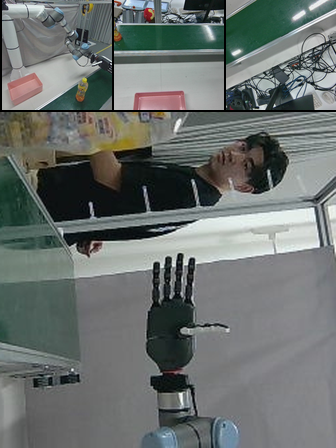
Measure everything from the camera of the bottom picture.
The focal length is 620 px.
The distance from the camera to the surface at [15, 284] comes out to 0.8m.
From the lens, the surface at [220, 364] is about 1.8m away.
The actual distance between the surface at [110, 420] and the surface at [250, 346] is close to 0.4m.
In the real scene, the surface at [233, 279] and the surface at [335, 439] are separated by 0.5m, point to point.
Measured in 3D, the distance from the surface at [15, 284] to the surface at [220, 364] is 1.1m.
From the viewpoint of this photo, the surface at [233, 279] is 1.8m away.
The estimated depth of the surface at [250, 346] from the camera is 1.8m.
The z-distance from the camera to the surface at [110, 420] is 1.8m.
